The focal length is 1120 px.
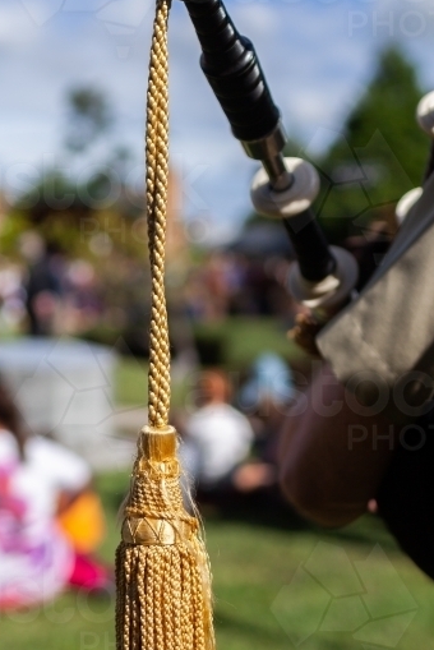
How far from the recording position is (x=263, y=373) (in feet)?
30.2

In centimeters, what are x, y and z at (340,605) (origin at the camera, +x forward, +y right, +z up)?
(524, 57, -130)

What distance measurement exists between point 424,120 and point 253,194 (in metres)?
0.28

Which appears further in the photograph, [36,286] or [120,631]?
[36,286]

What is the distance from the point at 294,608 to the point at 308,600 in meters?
0.15

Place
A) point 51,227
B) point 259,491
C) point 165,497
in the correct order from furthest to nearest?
point 51,227 > point 259,491 > point 165,497

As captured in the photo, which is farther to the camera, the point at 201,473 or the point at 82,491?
the point at 201,473

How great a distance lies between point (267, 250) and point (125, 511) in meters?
31.6

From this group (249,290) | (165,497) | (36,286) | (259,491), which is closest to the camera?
(165,497)

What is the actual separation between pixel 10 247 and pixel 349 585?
1495cm

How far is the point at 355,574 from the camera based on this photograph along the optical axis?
5.79 metres

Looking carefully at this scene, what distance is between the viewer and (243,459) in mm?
7666

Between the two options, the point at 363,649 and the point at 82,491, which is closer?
the point at 363,649

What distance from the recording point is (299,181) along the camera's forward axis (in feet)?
4.76

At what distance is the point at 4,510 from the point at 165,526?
164 inches

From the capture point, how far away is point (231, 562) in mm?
6096

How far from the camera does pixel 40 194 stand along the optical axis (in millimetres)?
22384

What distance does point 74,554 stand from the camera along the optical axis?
18.2 ft

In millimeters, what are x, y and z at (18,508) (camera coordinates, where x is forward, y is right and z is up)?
(5228, -918, -848)

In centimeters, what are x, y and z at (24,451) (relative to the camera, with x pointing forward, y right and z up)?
(547, -93, -61)

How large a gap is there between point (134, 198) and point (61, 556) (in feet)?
45.8

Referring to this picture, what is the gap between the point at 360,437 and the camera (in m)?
1.36

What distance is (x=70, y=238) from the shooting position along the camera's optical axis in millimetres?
19060
